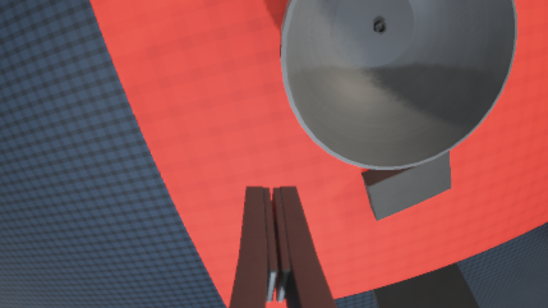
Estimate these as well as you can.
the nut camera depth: 27 centimeters
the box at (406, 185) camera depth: 32 centimeters
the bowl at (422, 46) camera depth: 27 centimeters
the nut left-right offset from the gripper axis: 11 centimeters right
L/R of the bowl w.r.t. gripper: right
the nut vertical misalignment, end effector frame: 1 centimeter up
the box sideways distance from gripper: 16 centimeters right
